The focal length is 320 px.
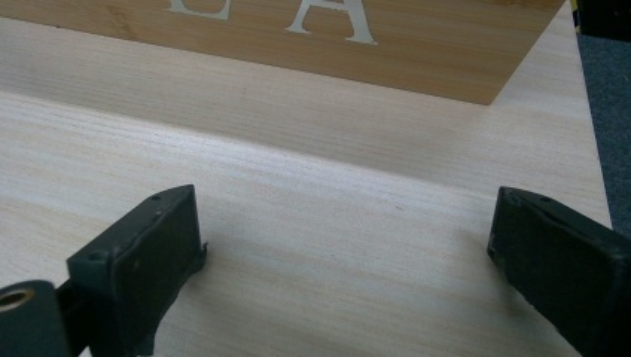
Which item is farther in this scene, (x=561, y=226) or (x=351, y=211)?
(x=351, y=211)

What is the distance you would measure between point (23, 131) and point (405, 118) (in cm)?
14.4

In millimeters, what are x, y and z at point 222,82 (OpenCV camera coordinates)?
(-38, -39, 132)

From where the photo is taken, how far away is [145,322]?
0.203 ft

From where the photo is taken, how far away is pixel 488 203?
107 millimetres

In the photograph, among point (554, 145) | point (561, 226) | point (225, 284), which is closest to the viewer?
point (561, 226)

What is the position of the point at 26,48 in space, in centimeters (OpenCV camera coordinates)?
(-12.7, -5.7, 14.2)

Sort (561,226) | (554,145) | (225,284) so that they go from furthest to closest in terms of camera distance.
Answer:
1. (554,145)
2. (225,284)
3. (561,226)

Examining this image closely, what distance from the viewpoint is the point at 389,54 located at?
11.6 cm

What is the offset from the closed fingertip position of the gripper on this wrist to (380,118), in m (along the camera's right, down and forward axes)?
(0.016, -0.029, 0.011)

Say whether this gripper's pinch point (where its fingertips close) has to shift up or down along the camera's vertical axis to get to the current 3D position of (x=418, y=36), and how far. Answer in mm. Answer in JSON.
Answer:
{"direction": "up", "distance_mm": 53}

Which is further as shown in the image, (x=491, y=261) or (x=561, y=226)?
(x=491, y=261)

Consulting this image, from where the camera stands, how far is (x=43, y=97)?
0.421 feet

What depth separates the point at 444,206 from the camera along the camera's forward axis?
10.6cm

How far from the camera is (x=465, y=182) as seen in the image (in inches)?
4.35

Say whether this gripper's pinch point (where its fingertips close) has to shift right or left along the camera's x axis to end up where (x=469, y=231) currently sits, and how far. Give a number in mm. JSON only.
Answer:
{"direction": "right", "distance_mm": 40}

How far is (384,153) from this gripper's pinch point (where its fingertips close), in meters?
0.022

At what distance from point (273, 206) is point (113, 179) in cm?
5.7

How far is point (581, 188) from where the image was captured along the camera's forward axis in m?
0.109

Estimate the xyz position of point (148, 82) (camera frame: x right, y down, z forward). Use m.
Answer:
(-0.068, -0.039, 0.132)

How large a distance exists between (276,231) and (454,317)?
0.058m

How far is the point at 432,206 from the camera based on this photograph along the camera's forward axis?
10.6cm

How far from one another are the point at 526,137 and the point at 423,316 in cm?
7.7

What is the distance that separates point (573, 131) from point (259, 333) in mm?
131

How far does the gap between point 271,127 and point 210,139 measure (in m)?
0.023

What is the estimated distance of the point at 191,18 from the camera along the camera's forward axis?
0.124 meters

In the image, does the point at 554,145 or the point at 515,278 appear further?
the point at 554,145
